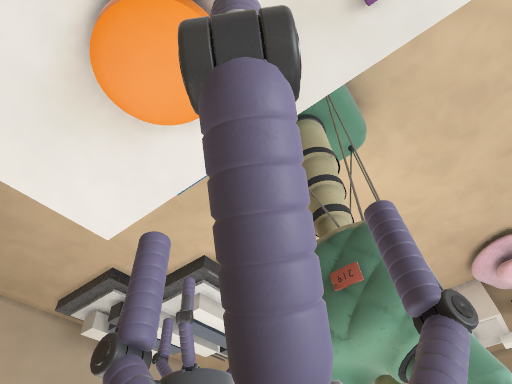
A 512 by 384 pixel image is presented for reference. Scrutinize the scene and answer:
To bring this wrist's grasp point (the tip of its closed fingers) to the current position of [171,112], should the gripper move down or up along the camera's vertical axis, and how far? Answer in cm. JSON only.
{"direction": "up", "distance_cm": 9.2}

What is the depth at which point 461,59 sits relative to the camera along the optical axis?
56.07 inches

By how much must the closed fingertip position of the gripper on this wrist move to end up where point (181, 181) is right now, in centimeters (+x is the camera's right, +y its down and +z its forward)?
(-12.1, -1.0, 41.2)

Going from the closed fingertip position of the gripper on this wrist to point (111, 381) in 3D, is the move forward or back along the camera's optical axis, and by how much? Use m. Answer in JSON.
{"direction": "back", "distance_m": 0.028}

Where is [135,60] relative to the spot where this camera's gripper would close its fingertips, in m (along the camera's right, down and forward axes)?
(-0.134, -0.138, 0.242)

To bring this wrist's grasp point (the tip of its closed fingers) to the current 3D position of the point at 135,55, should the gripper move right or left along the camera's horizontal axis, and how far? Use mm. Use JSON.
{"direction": "left", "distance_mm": 133}

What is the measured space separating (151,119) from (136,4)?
0.431ft

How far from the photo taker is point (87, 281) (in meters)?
2.299

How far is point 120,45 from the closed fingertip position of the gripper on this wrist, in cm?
31.1

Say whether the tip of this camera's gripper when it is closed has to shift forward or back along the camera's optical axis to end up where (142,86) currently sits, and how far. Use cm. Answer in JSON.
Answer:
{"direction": "forward", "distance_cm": 26.3}

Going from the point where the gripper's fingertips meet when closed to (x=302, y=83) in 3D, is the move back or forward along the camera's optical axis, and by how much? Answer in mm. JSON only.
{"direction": "forward", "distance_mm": 313}

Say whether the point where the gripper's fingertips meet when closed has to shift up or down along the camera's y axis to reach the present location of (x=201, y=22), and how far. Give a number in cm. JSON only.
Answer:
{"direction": "up", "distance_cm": 1.6}

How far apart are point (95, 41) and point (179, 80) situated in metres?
0.093

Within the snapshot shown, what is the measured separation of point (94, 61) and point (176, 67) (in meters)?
0.089

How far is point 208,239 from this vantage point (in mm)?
2097

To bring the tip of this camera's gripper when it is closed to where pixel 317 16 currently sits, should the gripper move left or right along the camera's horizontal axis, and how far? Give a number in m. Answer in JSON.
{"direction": "right", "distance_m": 0.070}

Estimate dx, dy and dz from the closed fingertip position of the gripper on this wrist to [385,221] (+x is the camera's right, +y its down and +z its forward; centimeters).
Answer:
(5.1, 1.9, 0.5)

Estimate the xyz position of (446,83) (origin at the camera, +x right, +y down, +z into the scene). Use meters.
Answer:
(0.838, -0.477, 1.495)

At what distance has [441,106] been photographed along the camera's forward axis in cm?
157.4

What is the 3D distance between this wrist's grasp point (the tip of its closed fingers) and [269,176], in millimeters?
92
